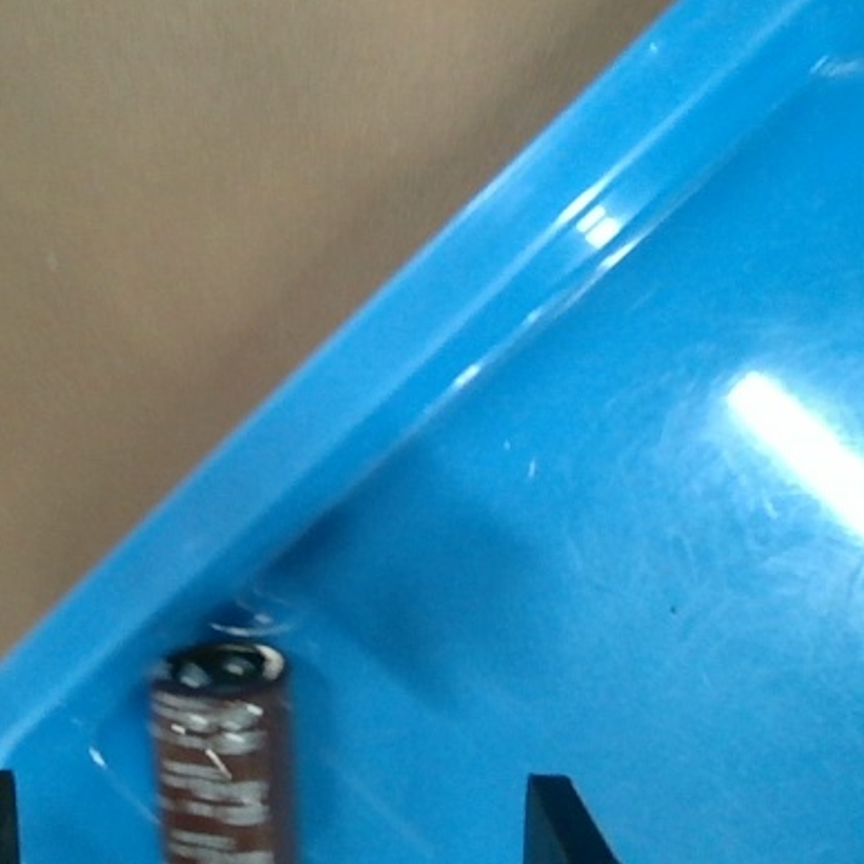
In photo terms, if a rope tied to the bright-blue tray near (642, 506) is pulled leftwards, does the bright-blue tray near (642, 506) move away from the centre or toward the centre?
toward the centre
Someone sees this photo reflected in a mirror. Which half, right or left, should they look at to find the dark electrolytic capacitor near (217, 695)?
right
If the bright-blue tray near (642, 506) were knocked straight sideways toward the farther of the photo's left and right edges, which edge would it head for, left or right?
left
